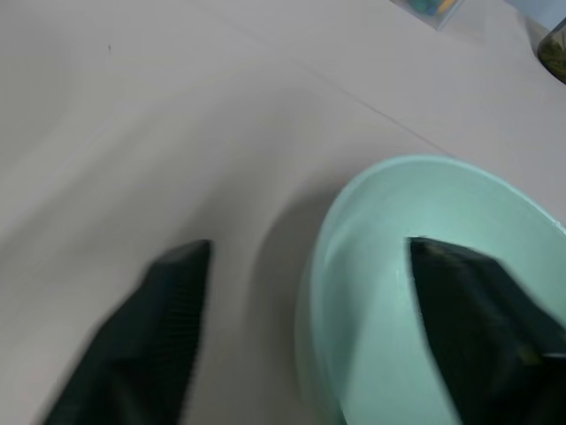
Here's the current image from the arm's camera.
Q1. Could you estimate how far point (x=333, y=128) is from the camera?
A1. 22.7 cm

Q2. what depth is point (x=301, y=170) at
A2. 19.5 cm

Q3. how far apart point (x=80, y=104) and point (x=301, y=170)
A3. 11.4 cm

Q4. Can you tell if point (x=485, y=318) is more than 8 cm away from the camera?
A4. no

